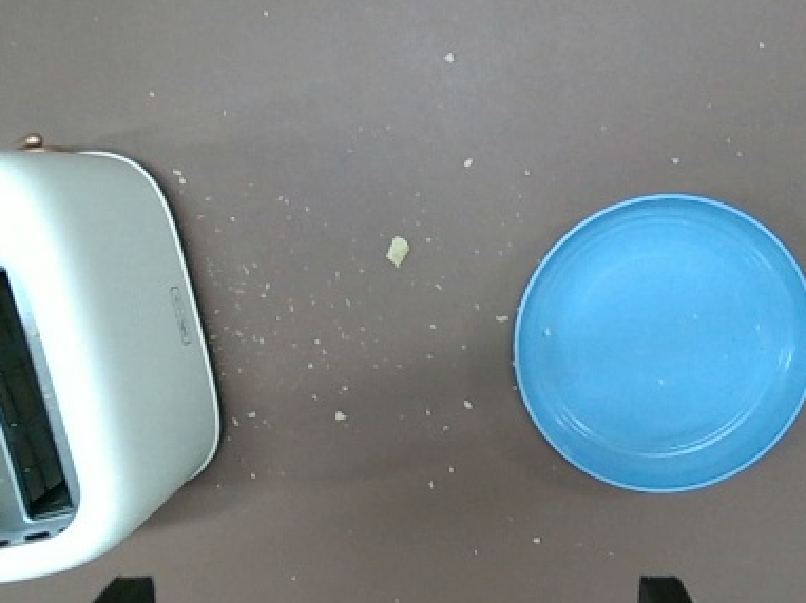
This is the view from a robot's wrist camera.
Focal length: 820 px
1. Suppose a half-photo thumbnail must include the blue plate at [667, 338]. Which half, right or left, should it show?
right
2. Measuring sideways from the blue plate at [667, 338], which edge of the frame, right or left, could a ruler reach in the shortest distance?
right
